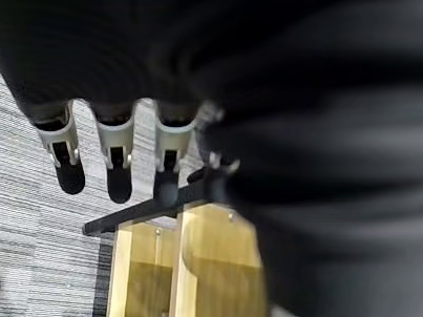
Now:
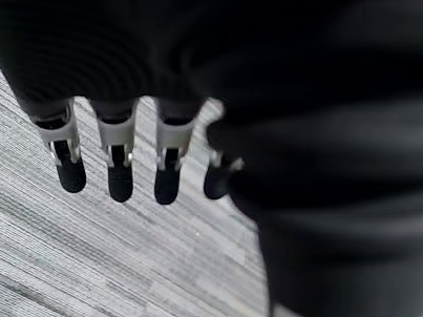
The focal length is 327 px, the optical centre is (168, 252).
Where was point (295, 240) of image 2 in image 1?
on the gripper
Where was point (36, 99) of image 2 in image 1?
on the gripper
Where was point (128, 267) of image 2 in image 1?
[7, 175]
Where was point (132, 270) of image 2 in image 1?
[13, 178]
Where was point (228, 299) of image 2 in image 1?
hidden
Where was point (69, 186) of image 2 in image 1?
on the gripper
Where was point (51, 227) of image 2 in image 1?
out of view
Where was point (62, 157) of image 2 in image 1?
on the gripper
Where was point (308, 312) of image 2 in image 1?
on the gripper
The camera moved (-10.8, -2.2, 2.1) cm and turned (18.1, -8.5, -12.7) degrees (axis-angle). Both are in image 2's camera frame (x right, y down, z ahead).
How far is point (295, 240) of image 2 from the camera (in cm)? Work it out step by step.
Same point in image 1: it moves with the camera, so can't triangulate
Depth ≈ 5.5 cm
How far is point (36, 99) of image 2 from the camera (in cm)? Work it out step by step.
Same point in image 1: it moves with the camera, so can't triangulate
Depth ≈ 9.5 cm
